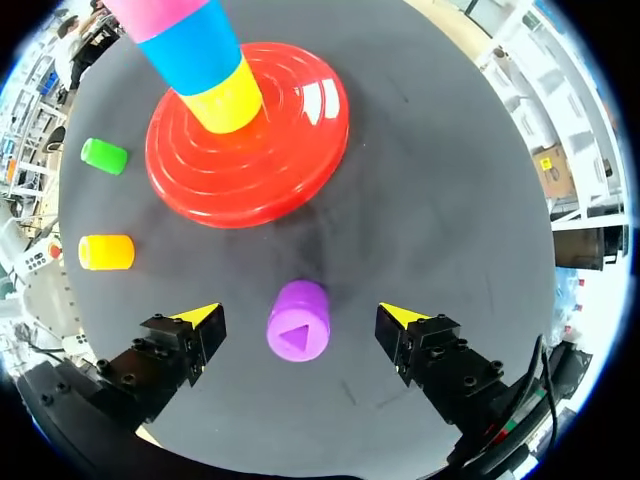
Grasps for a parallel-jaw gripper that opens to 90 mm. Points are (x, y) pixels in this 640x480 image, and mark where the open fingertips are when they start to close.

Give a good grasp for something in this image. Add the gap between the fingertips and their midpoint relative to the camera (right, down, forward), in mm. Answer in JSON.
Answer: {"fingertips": [[260, 305], [344, 320]], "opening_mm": 54, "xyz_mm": [-3, 50, 124]}

